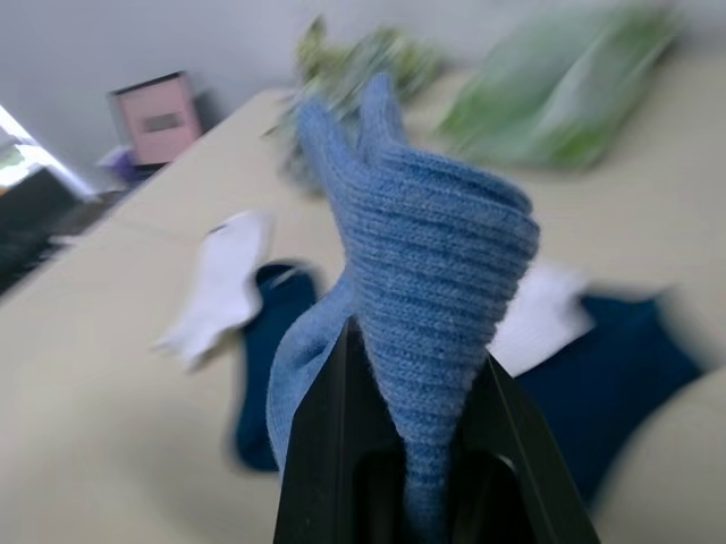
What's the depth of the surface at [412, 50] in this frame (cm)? 54.9
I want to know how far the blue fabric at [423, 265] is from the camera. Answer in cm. 5.8
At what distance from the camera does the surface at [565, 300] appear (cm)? 27.4
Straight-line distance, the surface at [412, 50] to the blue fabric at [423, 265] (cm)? 56.6
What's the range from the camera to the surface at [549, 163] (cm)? 38.9
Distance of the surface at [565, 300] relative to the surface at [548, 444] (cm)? 23.7
